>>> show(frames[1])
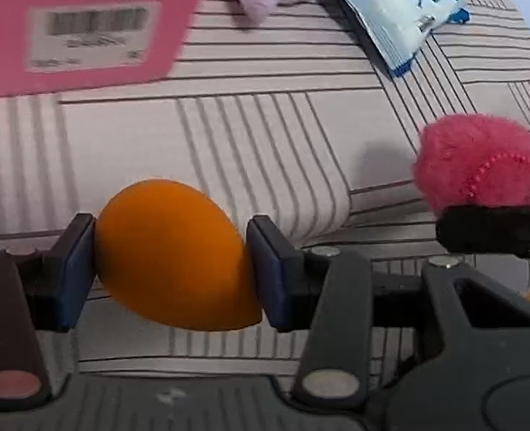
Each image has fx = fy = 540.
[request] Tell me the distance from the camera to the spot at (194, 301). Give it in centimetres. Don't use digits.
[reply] thirteen centimetres
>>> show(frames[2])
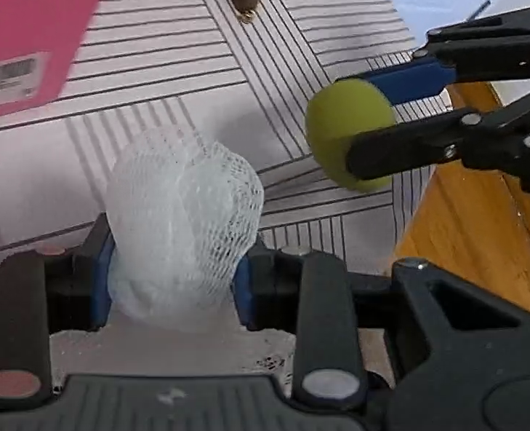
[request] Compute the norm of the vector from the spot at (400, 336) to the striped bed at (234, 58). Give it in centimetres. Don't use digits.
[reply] twenty-eight centimetres
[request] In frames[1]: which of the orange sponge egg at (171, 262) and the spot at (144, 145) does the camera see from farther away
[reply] the spot at (144, 145)
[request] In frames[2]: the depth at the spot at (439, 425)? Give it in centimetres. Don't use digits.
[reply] six centimetres
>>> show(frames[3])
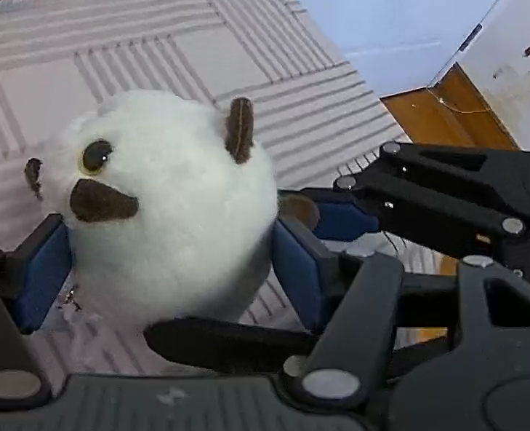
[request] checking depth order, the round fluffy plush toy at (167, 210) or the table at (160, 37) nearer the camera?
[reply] the round fluffy plush toy
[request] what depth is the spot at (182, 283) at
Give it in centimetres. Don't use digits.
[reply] fourteen centimetres
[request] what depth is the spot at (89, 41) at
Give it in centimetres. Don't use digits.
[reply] thirty-two centimetres
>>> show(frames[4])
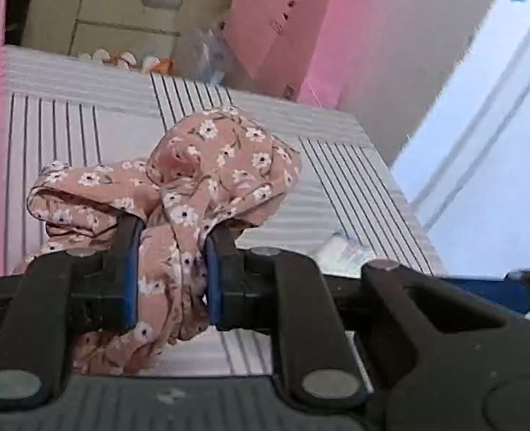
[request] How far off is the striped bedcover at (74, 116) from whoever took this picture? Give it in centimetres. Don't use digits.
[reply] thirty-six centimetres
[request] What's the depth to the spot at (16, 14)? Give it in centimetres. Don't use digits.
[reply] seventy-nine centimetres
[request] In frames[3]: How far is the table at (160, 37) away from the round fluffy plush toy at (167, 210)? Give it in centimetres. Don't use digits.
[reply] twenty-five centimetres
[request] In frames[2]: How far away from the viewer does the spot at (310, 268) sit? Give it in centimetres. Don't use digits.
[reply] eleven centimetres
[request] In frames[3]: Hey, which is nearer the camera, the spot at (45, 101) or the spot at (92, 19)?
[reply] the spot at (45, 101)
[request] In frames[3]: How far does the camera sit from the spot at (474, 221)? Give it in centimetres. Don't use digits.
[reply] seventeen centimetres
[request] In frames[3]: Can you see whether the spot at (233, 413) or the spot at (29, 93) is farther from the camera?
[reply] the spot at (29, 93)
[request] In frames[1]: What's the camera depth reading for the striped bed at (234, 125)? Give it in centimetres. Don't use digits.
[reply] twenty-five centimetres
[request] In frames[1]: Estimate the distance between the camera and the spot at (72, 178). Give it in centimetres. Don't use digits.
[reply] twenty-one centimetres
